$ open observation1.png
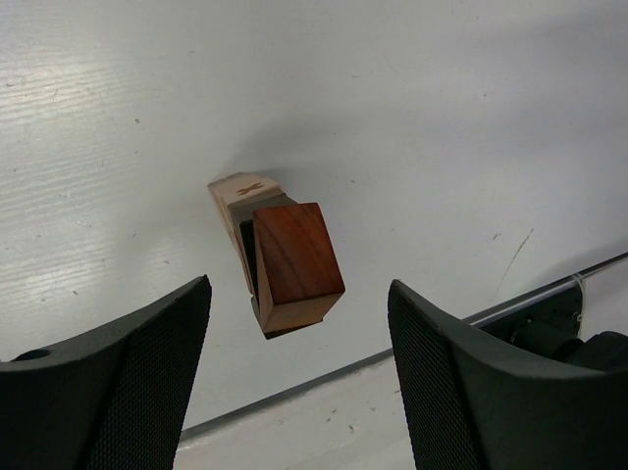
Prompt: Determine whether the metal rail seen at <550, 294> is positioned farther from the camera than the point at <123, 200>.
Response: Yes.

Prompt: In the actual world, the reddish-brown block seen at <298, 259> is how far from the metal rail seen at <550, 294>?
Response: 45.3 centimeters.

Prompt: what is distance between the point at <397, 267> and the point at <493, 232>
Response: 12.7 centimeters.

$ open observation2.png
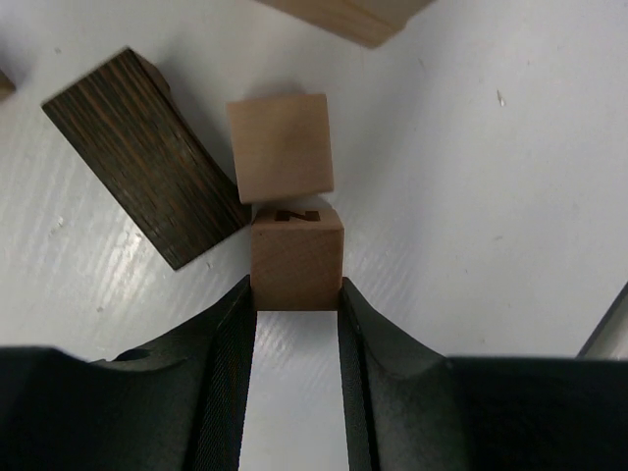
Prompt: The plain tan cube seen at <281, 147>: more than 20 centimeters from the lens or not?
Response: No.

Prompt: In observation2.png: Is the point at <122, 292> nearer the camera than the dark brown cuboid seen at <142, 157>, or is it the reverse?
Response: The dark brown cuboid seen at <142, 157>.

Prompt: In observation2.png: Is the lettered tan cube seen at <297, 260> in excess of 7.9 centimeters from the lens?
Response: Yes.

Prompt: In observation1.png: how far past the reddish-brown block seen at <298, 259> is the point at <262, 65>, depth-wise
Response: 14.6 centimeters.

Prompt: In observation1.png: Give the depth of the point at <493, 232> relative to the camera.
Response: 43.2 centimeters.

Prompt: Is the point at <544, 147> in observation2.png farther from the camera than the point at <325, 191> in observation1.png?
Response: No.

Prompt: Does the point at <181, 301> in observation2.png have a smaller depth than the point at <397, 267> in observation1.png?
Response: Yes.

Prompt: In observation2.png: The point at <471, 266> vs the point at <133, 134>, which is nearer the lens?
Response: The point at <133, 134>.

